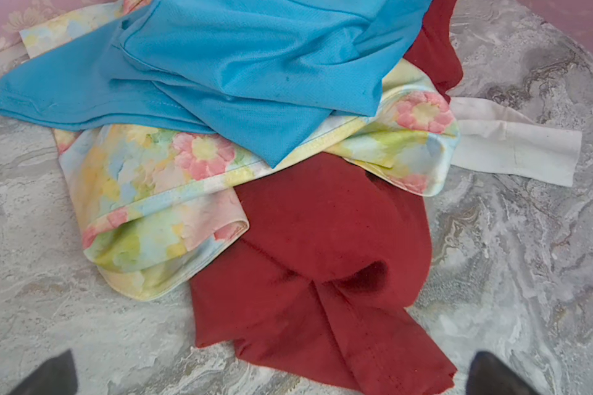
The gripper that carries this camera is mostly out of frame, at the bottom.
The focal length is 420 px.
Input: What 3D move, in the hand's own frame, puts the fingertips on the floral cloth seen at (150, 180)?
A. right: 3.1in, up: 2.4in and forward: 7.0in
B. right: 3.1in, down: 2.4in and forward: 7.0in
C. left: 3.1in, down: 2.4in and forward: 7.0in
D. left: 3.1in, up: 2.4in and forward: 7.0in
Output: C
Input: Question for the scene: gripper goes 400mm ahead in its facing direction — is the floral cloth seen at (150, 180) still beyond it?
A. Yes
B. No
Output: B
